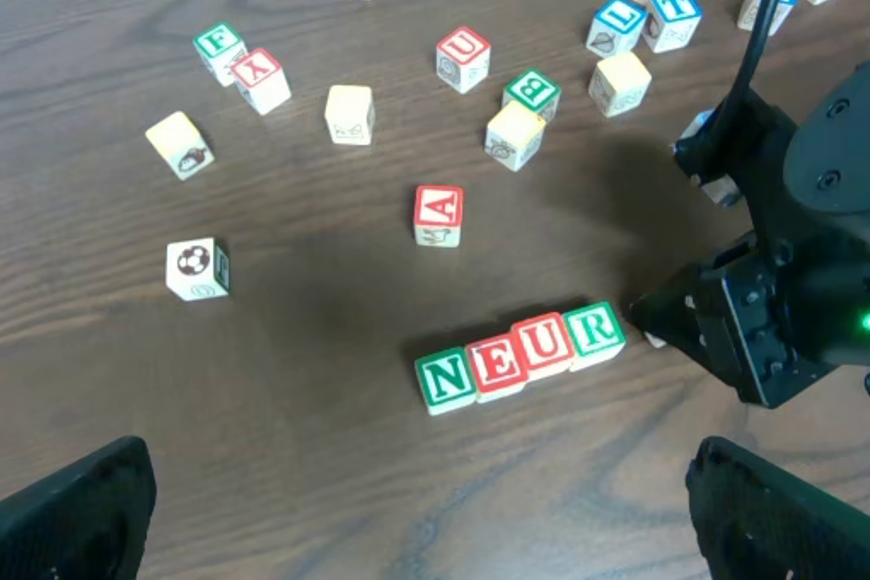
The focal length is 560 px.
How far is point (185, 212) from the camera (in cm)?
39.9
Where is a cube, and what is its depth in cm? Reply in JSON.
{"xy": [440, 214], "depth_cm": 35.6}
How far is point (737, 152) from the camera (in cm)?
24.3
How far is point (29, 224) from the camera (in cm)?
40.1
